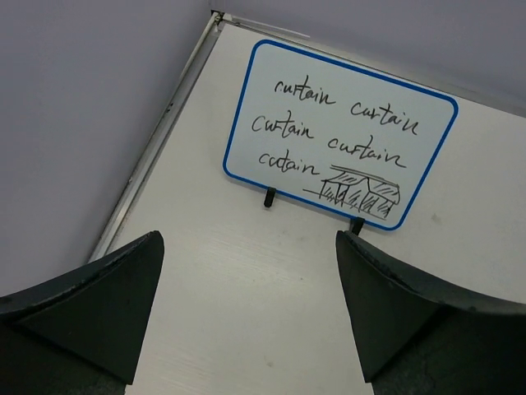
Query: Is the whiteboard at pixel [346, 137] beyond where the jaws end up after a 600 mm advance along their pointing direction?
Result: Nope.
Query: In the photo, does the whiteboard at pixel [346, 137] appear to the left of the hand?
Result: Nope.
